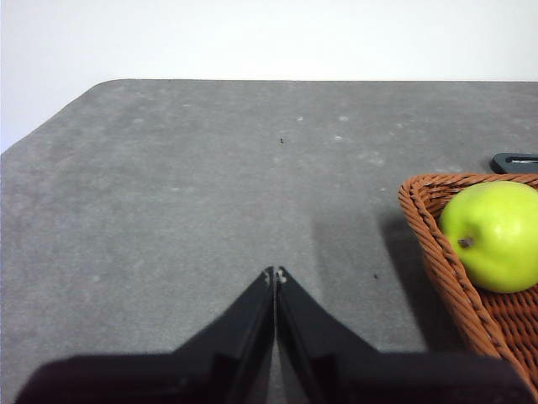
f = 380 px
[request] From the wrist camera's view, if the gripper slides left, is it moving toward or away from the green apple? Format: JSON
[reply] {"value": "away from"}
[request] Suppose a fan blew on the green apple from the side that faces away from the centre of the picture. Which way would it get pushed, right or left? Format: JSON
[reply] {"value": "left"}
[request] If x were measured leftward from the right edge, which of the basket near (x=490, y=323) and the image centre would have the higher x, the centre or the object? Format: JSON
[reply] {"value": "the centre"}
